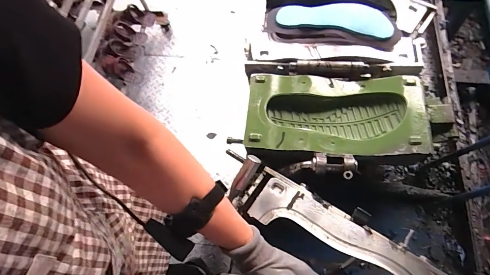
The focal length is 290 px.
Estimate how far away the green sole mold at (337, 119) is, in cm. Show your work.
Edges: (246, 114), (430, 117)
Actual size ≈ 36.0 cm
Size in the image = sqrt((430 - 246)^2 + (117 - 114)^2) = 184 px
Depth = focal length * actual size / size in the image = 290 * 36.0 / 184 = 56.7 cm
